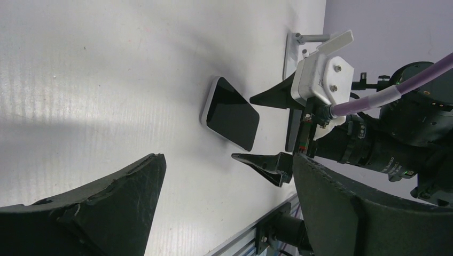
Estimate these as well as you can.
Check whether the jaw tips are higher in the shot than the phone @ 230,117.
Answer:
No.
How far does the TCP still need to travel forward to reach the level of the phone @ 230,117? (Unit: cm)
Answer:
14.6 centimetres.
